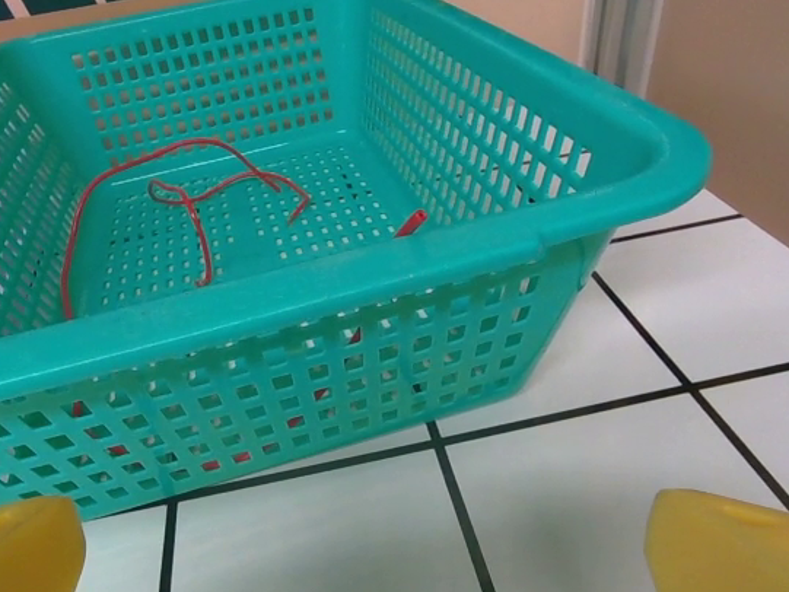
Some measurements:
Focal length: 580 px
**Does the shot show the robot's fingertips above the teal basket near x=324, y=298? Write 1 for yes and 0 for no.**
0

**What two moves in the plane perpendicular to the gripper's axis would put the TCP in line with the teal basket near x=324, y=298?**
left 8 millimetres and up 20 millimetres

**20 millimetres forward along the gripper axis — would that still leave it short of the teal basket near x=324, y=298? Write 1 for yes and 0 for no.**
1

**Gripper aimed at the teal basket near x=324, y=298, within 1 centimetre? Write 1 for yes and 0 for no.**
0

